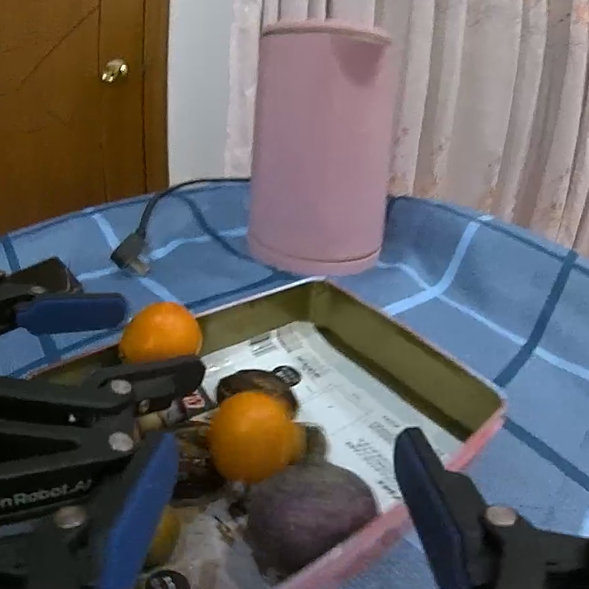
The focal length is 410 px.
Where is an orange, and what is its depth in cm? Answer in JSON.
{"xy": [162, 330], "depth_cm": 17.8}
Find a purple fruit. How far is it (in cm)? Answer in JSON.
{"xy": [307, 509], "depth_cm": 13.0}
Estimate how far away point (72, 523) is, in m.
0.069
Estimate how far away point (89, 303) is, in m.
0.175
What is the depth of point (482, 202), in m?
1.107
